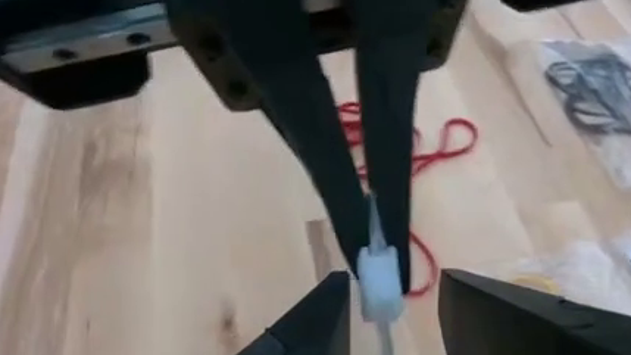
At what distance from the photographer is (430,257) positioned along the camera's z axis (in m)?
0.272

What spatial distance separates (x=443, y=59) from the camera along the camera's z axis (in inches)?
5.62

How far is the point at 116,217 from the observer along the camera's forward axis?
29.3 cm

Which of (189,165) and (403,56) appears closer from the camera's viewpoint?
(403,56)

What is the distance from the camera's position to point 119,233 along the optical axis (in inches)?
11.26

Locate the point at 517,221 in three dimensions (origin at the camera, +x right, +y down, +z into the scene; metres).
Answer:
(0.126, 0.027, 0.287)

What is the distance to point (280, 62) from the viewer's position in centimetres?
10.9

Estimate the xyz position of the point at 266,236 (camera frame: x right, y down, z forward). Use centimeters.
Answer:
(-2.8, 3.5, 28.3)

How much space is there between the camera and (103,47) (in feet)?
0.437

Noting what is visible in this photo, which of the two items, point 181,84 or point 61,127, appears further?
point 181,84

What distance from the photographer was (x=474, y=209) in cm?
29.3

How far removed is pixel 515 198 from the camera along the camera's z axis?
29.8cm

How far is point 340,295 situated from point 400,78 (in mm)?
52

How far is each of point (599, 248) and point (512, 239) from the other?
0.053m

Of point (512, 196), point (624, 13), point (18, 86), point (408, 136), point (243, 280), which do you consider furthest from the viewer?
point (624, 13)

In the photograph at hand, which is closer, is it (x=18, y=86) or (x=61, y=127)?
(x=18, y=86)

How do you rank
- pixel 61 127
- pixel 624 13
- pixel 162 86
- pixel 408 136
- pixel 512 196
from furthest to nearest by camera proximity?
1. pixel 624 13
2. pixel 162 86
3. pixel 61 127
4. pixel 512 196
5. pixel 408 136

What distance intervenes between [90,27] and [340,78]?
24.9 cm

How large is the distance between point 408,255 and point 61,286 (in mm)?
230

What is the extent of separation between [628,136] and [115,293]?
35.1 centimetres

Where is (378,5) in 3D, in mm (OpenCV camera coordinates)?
(14, -38, 106)

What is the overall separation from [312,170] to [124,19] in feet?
0.213

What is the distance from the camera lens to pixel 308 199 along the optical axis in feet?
0.980
